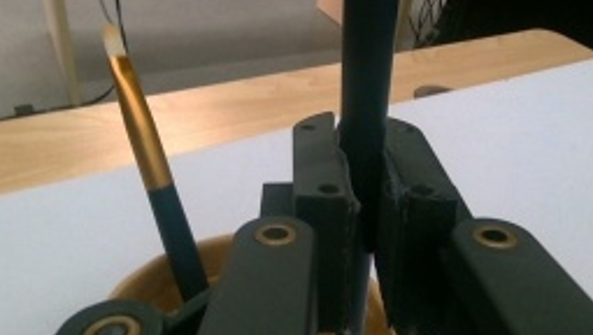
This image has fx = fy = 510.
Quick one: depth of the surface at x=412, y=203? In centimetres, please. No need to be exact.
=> 8 centimetres
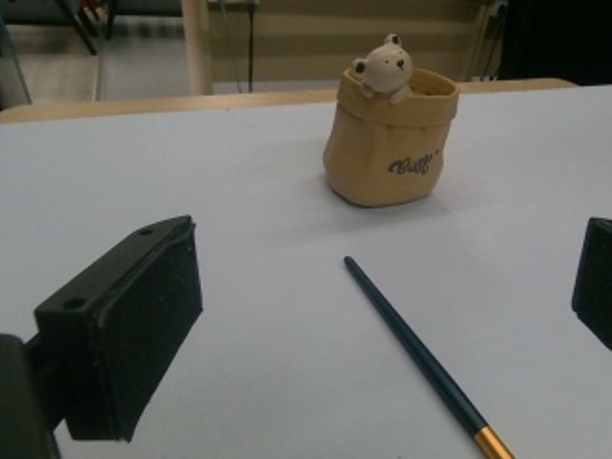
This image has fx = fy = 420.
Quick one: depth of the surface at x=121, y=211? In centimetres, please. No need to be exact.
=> 26 centimetres
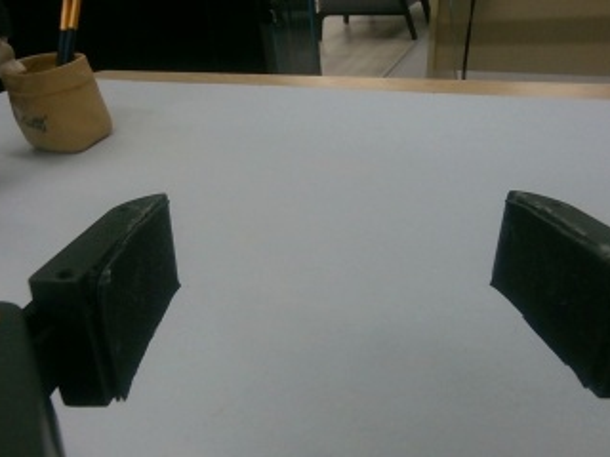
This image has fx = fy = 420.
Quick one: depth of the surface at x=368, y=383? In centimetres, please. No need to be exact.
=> 17 centimetres
